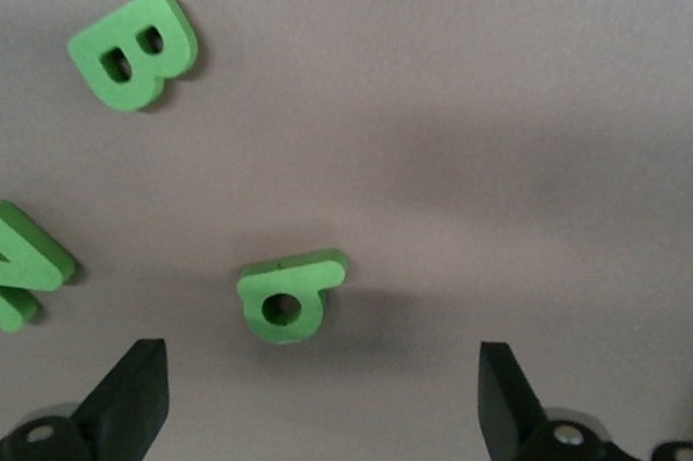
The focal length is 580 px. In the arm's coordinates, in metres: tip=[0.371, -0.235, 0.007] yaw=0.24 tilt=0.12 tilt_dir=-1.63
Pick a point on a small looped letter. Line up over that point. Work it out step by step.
Small looped letter: at (290, 296)
Spot straight below the gripper: (328, 345)
Gap right in the picture ≈ -0.011 m
Gap up in the picture ≈ 0.018 m
Picture right, in the arm's axes = (cos(yaw), sin(yaw)) = (cos(0.24), sin(0.24)) = (0.971, 0.238)
Picture up, in the arm's axes = (-sin(yaw), cos(yaw)) = (-0.238, 0.971)
Move = gap right × picture right + gap up × picture up = -0.011 × (0.971, 0.238) + 0.018 × (-0.238, 0.971) = (-0.015, 0.015) m
New position = tip + move = (0.371, -0.235) + (-0.015, 0.015) = (0.356, -0.220) m
Length of the move = √((-0.015)² + 0.015²) = 0.021 m
Lined up already (within 0.02 m)? 0.021 ≥ 0.02, so no
